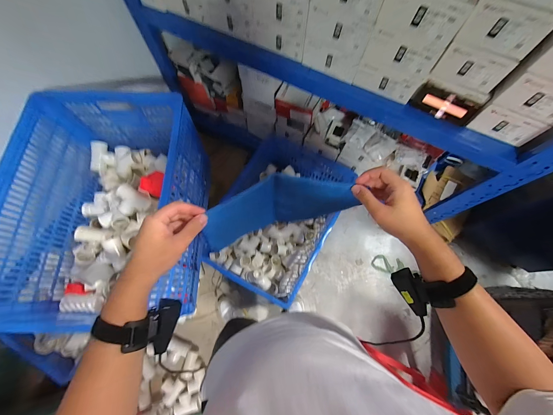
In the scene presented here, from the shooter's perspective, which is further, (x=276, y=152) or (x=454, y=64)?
(x=276, y=152)

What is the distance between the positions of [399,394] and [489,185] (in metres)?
0.807

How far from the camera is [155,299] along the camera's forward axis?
0.669m

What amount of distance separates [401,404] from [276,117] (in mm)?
1107

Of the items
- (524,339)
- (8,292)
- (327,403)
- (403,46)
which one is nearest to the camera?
(327,403)

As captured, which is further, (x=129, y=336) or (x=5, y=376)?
(x=5, y=376)

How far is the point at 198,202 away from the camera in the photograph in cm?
92.5

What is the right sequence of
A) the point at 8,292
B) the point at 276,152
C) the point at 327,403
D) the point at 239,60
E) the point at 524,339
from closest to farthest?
the point at 327,403 → the point at 524,339 → the point at 8,292 → the point at 239,60 → the point at 276,152

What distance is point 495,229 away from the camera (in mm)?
1273

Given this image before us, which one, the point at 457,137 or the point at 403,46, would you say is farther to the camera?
the point at 457,137

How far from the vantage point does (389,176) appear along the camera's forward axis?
1.189 ft

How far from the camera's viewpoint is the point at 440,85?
2.188 ft

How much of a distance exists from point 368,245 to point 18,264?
144.6 centimetres

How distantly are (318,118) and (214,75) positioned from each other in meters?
0.480

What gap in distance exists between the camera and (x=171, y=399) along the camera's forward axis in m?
1.144

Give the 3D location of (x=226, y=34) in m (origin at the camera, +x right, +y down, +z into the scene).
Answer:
(-0.166, -0.581, 0.831)

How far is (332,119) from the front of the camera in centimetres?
115.2

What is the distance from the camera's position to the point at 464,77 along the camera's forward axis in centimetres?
62.5

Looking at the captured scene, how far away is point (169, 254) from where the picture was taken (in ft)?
1.099

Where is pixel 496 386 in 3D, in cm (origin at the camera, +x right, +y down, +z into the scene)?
(26.3, 21.3, 29.6)

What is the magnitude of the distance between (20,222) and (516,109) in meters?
1.382

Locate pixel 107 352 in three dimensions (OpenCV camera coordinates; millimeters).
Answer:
(-204, 174, 298)

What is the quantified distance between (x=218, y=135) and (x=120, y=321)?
126.6cm
